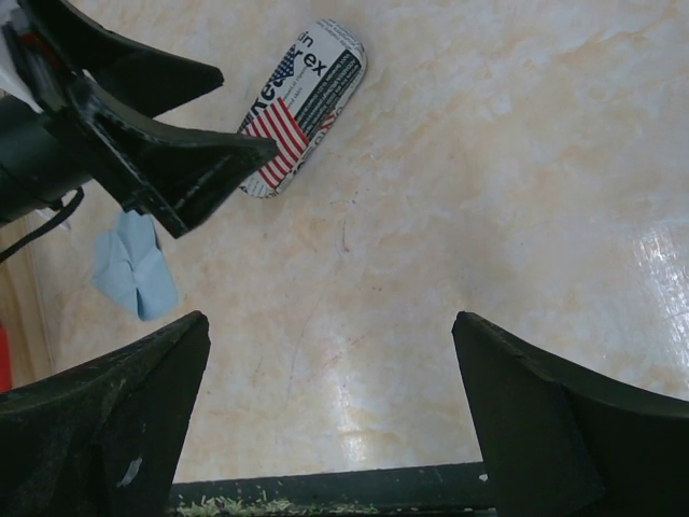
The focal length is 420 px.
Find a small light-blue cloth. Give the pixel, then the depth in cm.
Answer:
(135, 264), 48.0 cm

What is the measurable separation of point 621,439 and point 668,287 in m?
0.244

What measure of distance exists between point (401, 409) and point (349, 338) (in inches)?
2.73

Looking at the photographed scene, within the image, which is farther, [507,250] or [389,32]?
[389,32]

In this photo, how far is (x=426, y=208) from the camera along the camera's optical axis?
1.063 ft

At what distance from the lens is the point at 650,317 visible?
256 millimetres

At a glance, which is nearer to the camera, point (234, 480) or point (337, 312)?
point (337, 312)

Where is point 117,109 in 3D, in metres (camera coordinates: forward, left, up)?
(0.190, 0.103, 0.069)

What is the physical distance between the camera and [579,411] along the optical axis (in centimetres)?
7.4

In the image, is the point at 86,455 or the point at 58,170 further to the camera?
the point at 58,170

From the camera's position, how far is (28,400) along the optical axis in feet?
0.238

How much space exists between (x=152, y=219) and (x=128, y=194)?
24.3cm

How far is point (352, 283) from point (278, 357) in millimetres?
102

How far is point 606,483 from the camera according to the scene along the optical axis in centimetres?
6.7

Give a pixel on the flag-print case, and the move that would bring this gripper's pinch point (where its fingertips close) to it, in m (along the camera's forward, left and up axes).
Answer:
(306, 102), offset (0.189, 0.027, 0.148)

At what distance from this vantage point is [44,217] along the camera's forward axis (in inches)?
22.23

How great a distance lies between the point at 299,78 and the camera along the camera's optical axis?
1.103 ft

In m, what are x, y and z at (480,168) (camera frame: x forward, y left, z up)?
(0.306, -0.099, 0.068)

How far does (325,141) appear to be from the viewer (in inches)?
14.50
